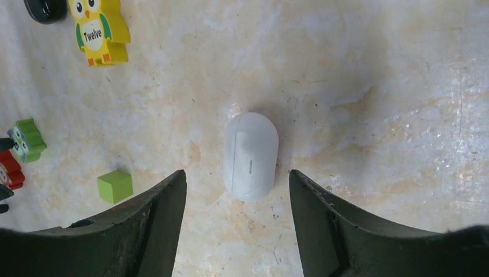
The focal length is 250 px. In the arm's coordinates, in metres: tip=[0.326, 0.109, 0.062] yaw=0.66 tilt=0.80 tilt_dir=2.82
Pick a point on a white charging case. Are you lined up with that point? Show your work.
White charging case: pixel (252, 135)
Going straight down, the gripper lands at: (256, 163)
Offset right in the image ~ -0.004 m
Offset up in the image ~ 0.019 m
Image right, in the arm's axes = (cos(yaw), sin(yaw)) = (cos(0.66), sin(0.66)) = (0.790, 0.613)
Image up, in the arm's axes = (-sin(yaw), cos(yaw)) = (-0.613, 0.790)
Move = offset right * image right + offset up * image up = -0.004 * (0.790, 0.613) + 0.019 * (-0.613, 0.790) = (-0.015, 0.013) m
New position = tip + move = (0.326, 0.109) + (-0.015, 0.013) = (0.311, 0.122) m
Distance to move = sqrt((-0.015)**2 + 0.013**2) = 0.01985 m
Lined up (within 0.02 m)? 0.01985 < 0.02, so yes
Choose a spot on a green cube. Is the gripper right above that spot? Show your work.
Green cube: pixel (114, 183)
Going straight down, the gripper lands at: (256, 163)
Offset right in the image ~ -0.169 m
Offset up in the image ~ -0.051 m
Image right, in the arm's axes = (cos(yaw), sin(yaw)) = (cos(0.66), sin(0.66)) = (0.790, 0.613)
Image up, in the arm's axes = (-sin(yaw), cos(yaw)) = (-0.613, 0.790)
Move = offset right * image right + offset up * image up = -0.169 * (0.790, 0.613) + (-0.051) * (-0.613, 0.790) = (-0.102, -0.144) m
New position = tip + move = (0.326, 0.109) + (-0.102, -0.144) = (0.224, -0.035) m
Distance to move = sqrt((-0.102)**2 + (-0.144)**2) = 0.176 m
Lined up (within 0.02 m)? 0.176 >= 0.02, so no
